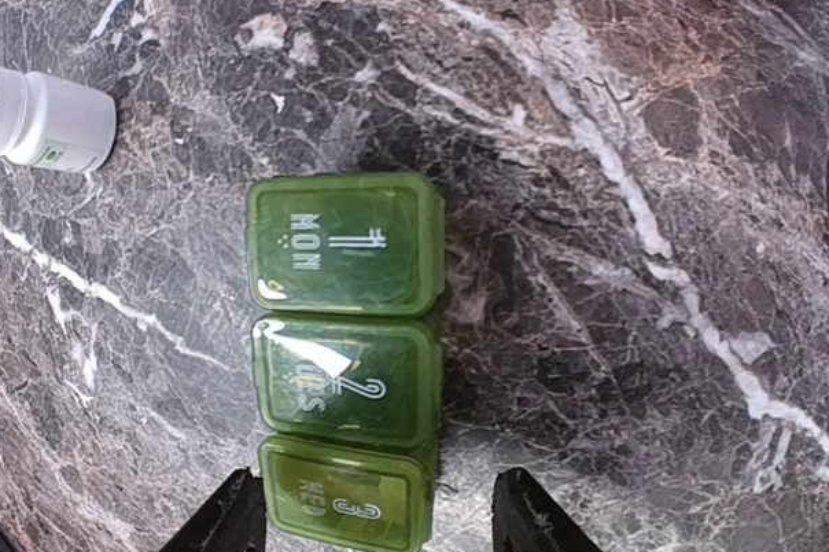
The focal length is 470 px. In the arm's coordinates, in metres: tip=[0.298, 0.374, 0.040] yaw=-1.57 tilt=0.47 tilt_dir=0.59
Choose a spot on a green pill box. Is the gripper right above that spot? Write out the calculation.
Green pill box: at (352, 243)
Going straight down, the gripper lands at: (378, 494)
Offset right in the image ≈ -0.005 m
Offset up in the image ≈ 0.054 m
Image right, in the arm's axes = (cos(yaw), sin(yaw)) = (cos(-1.57), sin(-1.57)) = (0.001, -1.000)
Image up, in the arm's axes = (-sin(yaw), cos(yaw)) = (1.000, 0.001)
Move = offset right · image right + offset up · image up = -0.005 · (0.001, -1.000) + 0.054 · (1.000, 0.001) = (0.054, 0.005) m
Goal = tip + move = (0.298, 0.374) + (0.054, 0.005) = (0.352, 0.379) m
Length of the move = √(0.054² + 0.005²) = 0.054 m
Lined up (within 0.02 m)? 0.054 ≥ 0.02, so no
